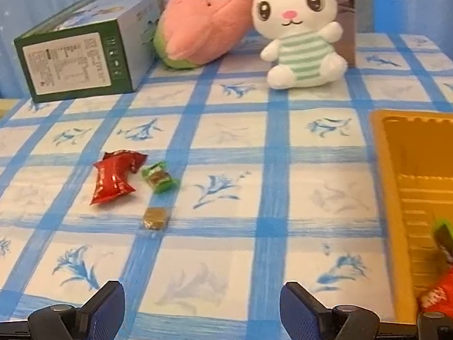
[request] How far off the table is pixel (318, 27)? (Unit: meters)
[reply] It's 0.093 m up.
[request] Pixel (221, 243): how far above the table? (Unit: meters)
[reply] Its height is 0.000 m.
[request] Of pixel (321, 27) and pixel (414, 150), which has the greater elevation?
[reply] It's pixel (321, 27).
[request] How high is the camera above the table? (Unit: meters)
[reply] The camera is at 0.274 m.
